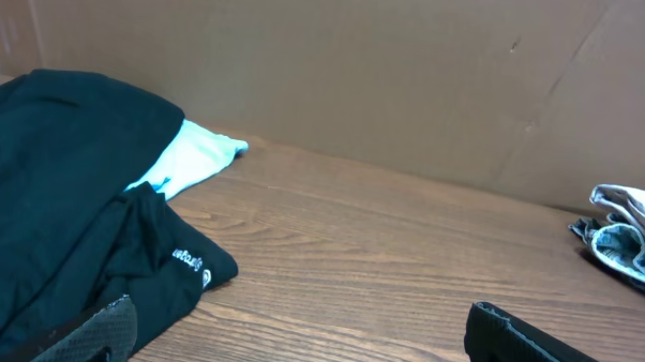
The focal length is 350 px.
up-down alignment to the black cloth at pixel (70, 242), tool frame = down: 8.5 cm
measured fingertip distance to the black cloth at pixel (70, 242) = 25.8 cm
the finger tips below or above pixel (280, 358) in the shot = above
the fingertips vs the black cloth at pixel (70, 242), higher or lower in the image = lower
